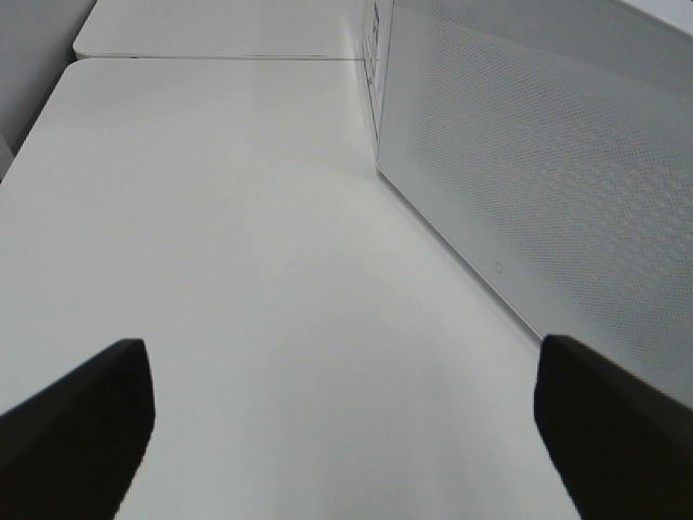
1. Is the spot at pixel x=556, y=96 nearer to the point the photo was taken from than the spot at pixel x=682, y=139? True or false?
False
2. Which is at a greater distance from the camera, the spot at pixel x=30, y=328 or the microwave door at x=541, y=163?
The spot at pixel x=30, y=328
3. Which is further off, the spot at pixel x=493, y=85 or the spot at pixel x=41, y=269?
The spot at pixel x=41, y=269
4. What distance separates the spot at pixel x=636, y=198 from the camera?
11.5 in
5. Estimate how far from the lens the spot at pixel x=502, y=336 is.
16.3 in
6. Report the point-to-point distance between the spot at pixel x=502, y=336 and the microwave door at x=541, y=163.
5.6 in
